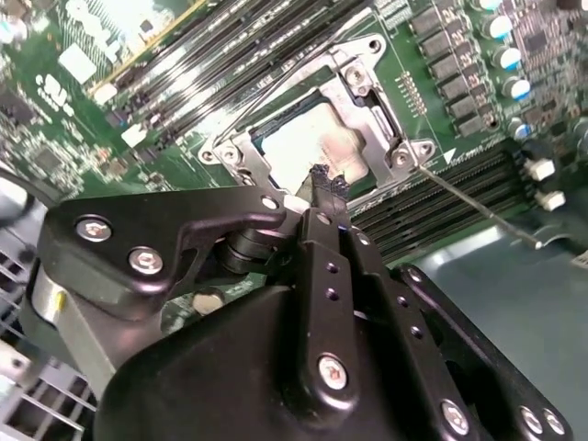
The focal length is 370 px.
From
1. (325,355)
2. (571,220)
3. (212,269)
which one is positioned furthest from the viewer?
(571,220)

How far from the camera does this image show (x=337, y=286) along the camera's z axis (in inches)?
3.40

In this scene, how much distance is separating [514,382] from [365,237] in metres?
0.059

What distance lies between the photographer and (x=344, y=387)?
0.061 meters

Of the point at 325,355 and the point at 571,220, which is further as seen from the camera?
the point at 571,220

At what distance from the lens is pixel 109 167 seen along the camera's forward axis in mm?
191

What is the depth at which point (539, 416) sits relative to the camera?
8.0 cm

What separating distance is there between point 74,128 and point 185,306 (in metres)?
0.129

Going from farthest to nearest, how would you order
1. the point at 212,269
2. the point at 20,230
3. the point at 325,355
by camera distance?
the point at 20,230, the point at 212,269, the point at 325,355

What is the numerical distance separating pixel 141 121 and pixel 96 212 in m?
0.104

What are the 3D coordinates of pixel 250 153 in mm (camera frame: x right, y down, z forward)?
(-20, -32, 178)

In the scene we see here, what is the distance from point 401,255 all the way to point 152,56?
16.6 centimetres

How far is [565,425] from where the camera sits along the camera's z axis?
0.265 ft

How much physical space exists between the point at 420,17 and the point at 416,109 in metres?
0.040

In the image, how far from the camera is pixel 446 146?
179 millimetres

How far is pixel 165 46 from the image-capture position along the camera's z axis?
15.7cm

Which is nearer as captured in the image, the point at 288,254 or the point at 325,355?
the point at 325,355

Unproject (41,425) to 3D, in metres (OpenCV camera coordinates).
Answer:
(-0.145, 0.120, 0.208)

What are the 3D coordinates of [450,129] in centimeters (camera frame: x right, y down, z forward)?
(7.6, -4.3, 17.4)

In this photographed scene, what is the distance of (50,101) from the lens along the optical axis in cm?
17.4

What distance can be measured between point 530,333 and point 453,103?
0.106 metres

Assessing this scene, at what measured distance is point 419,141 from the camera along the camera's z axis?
17.7cm

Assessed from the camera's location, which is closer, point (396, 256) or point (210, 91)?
point (210, 91)
